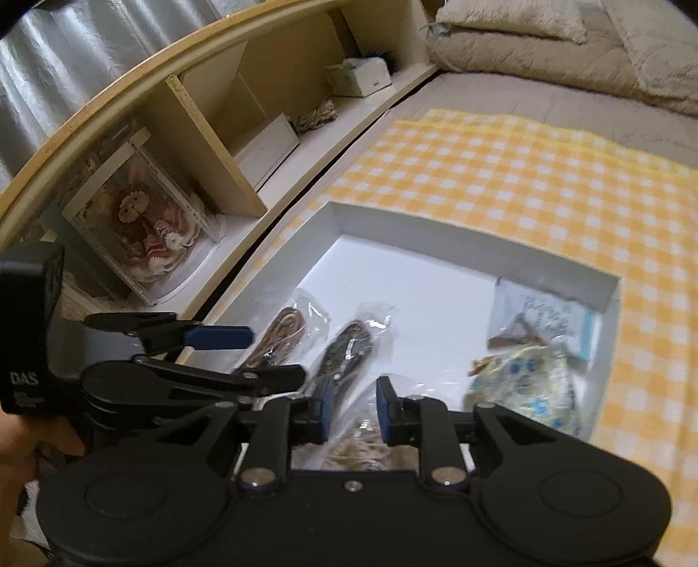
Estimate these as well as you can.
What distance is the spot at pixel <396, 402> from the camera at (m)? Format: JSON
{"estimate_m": 0.101}
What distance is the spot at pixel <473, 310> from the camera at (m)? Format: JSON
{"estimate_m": 0.277}
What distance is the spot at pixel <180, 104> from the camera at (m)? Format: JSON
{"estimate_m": 0.295}
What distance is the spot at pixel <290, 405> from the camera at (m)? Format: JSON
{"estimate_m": 0.092}
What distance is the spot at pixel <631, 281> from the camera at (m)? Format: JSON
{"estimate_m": 0.239}
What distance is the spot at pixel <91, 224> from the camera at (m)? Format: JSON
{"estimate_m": 0.337}
